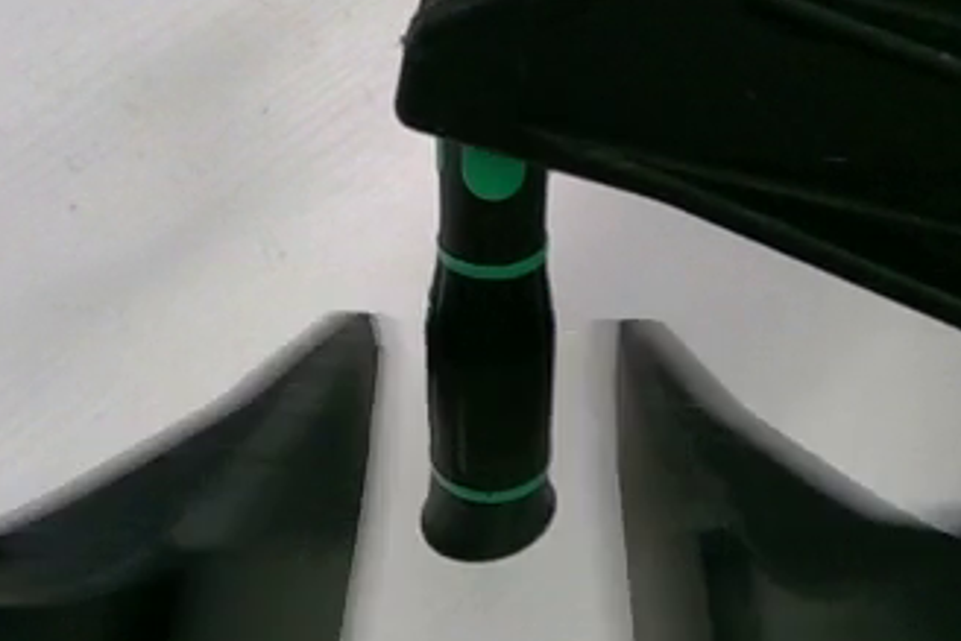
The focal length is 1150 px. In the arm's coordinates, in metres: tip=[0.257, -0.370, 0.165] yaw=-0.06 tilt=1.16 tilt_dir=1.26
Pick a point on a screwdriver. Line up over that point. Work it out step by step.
Screwdriver: pixel (490, 373)
Spot straight below the gripper: (490, 341)
Gap right in the picture ~ -0.008 m
Gap up in the picture ~ -0.005 m
Picture right, in the arm's axes = (cos(yaw), sin(yaw)) = (cos(-0.06), sin(-0.06)) = (0.998, -0.060)
Picture up, in the arm's axes = (-sin(yaw), cos(yaw)) = (0.060, 0.998)
Move = gap right * picture right + gap up * picture up = -0.008 * (0.998, -0.060) + (-0.005) * (0.060, 0.998) = (-0.008, -0.005) m
New position = tip + move = (0.257, -0.370) + (-0.008, -0.005) = (0.249, -0.375) m
Distance to move = sqrt((-0.008)**2 + (-0.005)**2) = 0.009 m
Lined up to begin with (within 0.02 m)? 0.009 < 0.02, so yes
